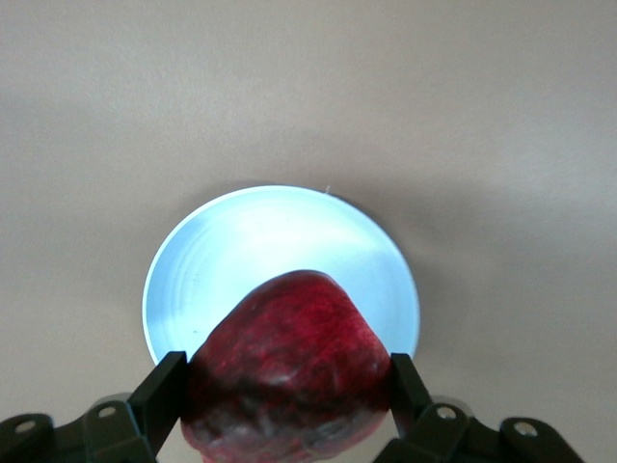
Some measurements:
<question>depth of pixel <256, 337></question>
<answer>133 millimetres</answer>
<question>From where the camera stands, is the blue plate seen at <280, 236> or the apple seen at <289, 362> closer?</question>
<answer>The apple</answer>
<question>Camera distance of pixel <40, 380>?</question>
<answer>317 millimetres</answer>
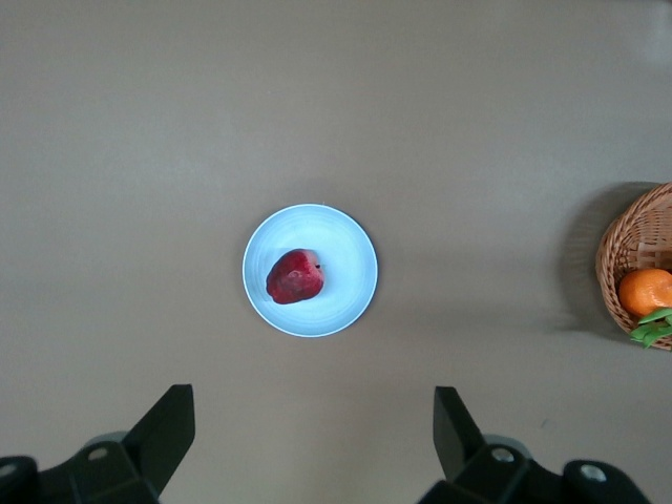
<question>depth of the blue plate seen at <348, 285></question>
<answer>617 millimetres</answer>
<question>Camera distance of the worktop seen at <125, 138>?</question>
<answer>599 millimetres</answer>
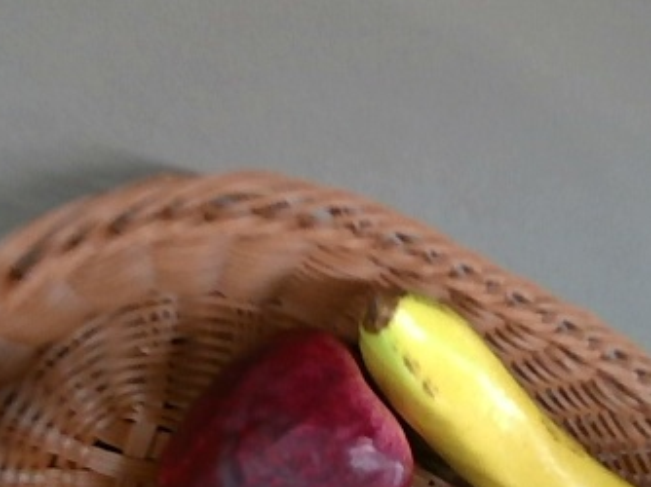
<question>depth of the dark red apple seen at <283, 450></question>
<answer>216 millimetres</answer>
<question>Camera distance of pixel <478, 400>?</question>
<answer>241 millimetres</answer>
